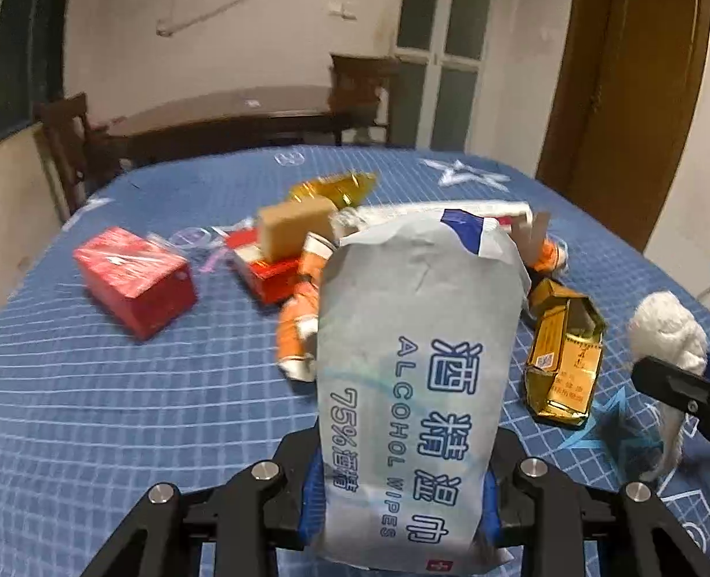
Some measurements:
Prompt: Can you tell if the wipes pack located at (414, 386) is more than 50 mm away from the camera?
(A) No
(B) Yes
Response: (B) Yes

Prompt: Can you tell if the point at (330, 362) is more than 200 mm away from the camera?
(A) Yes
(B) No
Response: (B) No

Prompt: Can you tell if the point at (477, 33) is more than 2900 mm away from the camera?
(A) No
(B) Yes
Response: (A) No

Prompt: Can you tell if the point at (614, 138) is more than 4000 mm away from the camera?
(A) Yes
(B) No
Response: (B) No

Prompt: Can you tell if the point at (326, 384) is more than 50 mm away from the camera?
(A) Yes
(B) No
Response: (A) Yes

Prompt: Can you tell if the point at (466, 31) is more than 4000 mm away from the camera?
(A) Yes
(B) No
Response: (B) No

